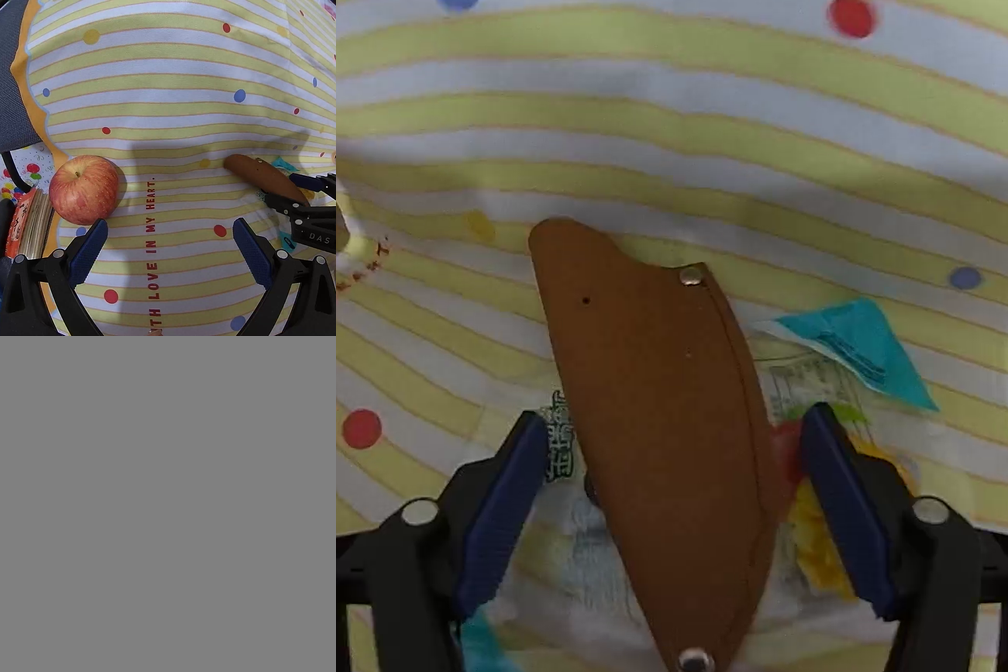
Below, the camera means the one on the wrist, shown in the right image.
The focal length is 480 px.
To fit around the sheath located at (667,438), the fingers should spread 4.5 cm.
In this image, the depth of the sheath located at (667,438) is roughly 11.1 cm.
